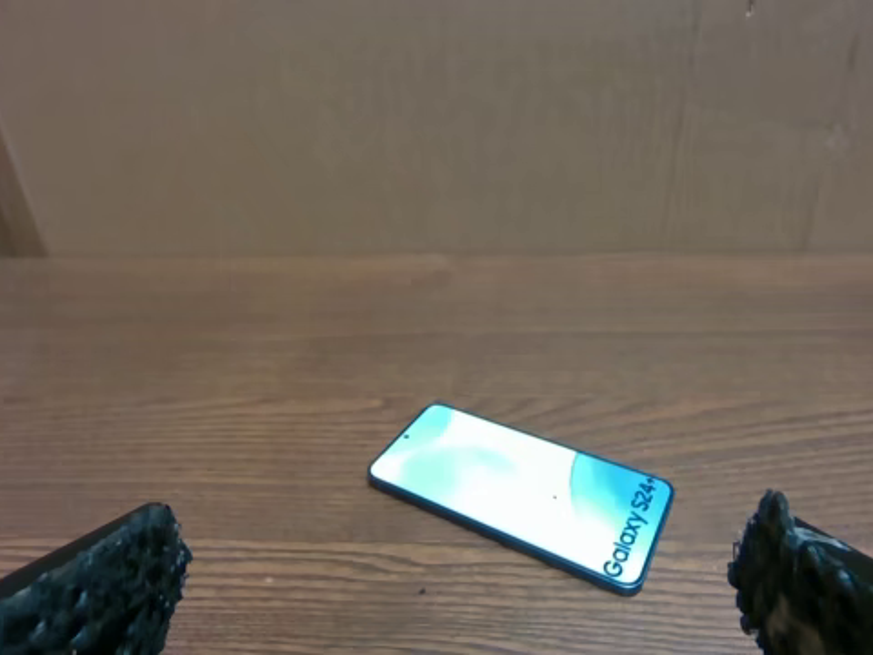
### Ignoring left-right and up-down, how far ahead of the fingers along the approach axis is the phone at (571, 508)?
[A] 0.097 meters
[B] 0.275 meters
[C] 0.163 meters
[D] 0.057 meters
C

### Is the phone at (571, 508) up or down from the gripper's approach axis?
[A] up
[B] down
B

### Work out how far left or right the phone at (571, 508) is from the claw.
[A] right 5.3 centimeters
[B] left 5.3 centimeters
A

